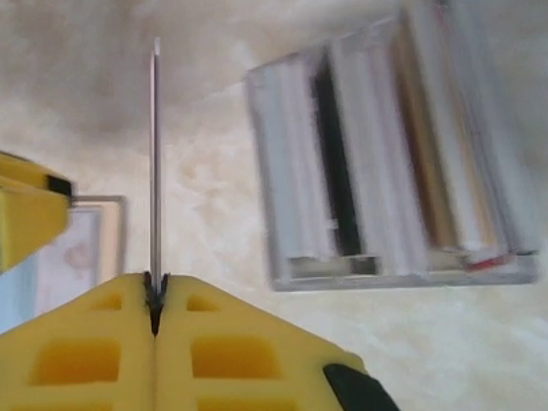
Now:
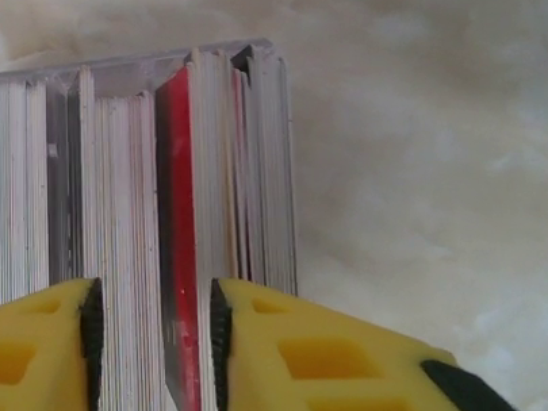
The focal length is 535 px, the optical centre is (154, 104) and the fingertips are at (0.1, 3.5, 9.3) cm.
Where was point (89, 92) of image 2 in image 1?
[339, 52]
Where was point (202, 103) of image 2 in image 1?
[421, 33]
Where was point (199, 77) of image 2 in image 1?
[415, 15]
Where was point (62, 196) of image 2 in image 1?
[327, 142]
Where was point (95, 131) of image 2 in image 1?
[346, 77]
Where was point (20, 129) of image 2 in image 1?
[290, 93]
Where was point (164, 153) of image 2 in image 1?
[401, 85]
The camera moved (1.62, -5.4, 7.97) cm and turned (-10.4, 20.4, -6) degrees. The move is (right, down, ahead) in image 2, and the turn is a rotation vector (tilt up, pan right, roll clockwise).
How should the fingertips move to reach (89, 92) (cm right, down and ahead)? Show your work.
In image 1: (339, 52)
Lens distortion: small
Without the rotation = (339, 52) rotated by (10.4, -20.4, 6) degrees = (153, -34)
Parallax in y = -34 - 92 = -126 px
Pixels from centre = -34 - 104 = -138 px
Depth = (focal length * move down - pixels from centre * move ahead) / parallax = (535 * (-5.4) - (-138) * 7.97) / (-126) = (-2889 - (-1099.86)) / (-126) = -1789.14 / (-126) = 14.2 cm
Right of the camera = (x - centre x) * depth / focal length = (89 - 154) * 14.2 / 535 = -1.7 cm
Down from the camera = (y - centre y) * depth / focal length = (92 - 104) * 14.2 / 535 = -0.3 cm
From the fingertips = (right, down, depth) - fingertips = (-1.7, -0.3, 14.2) - (0.1, 3.5, 9.3) = (-1.8, -3.8, 4.9) cm
Between the fingers? no
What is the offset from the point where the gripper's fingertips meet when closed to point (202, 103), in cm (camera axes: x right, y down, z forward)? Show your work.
In image 1: (421, 33)
Lens distortion: small
Without the rotation = (421, 33) rotated by (10.4, -20.4, 6) degrees = (227, -40)
Parallax in y = -40 - 103 = -143 px
Pixels from centre = -40 - 104 = -144 px
Depth = (focal length * move down - pixels from centre * move ahead) / parallax = (535 * (-5.4) - (-144) * 7.97) / (-143) = (-2889 - (-1147.68)) / (-143) = -1741.32 / (-143) = 12.2 cm
Right of the camera = (x - centre x) * depth / focal length = (202 - 154) * 12.2 / 535 = 1.1 cm
Down from the camera = (y - centre y) * depth / focal length = (103 - 104) * 12.2 / 535 = 0.0 cm
From the fingertips = (right, down, depth) - fingertips = (1.1, 0.0, 12.2) - (0.1, 3.5, 9.3) = (1.0, -3.5, 2.9) cm
Between the fingers? no
